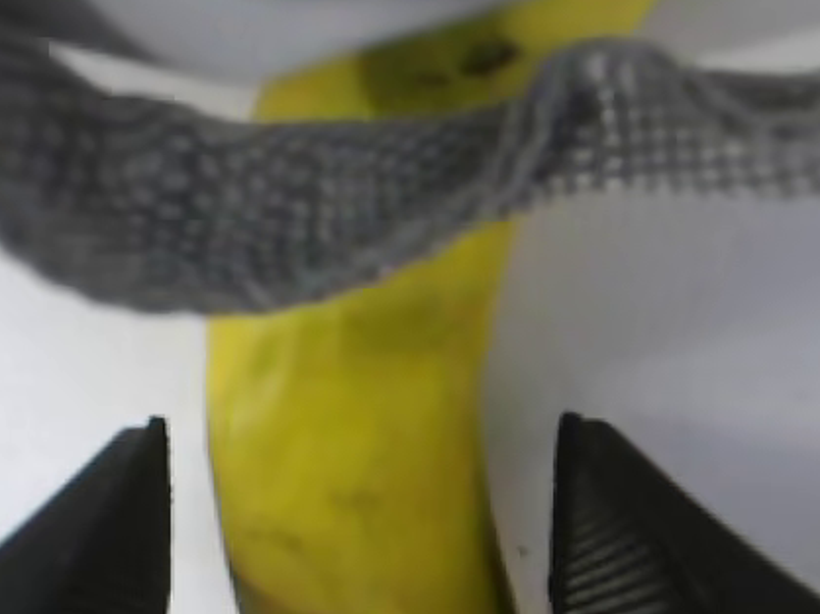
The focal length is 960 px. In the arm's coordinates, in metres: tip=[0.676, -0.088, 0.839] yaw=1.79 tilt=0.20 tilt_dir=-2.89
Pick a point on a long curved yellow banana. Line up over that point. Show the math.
Long curved yellow banana: pixel (373, 599)
Spot straight below the gripper: (358, 486)
Offset right in the image ≈ 0.001 m
Offset up in the image ≈ -0.009 m
Image right, in the arm's axes = (cos(yaw), sin(yaw)) = (cos(1.79), sin(1.79)) = (-0.217, 0.976)
Image up, in the arm's axes = (-sin(yaw), cos(yaw)) = (-0.976, -0.217)
Move = offset right * image right + offset up * image up = 0.001 * (-0.217, 0.976) + (-0.009) * (-0.976, -0.217) = (0.009, 0.003) m
Target = tip + move = (0.676, -0.088) + (0.009, 0.003) = (0.685, -0.085) m
Distance to move = sqrt(0.009^2 + 0.003^2) = 0.009 m
Lined up before moving (within 0.02 m)? 0.009 < 0.02, so yes
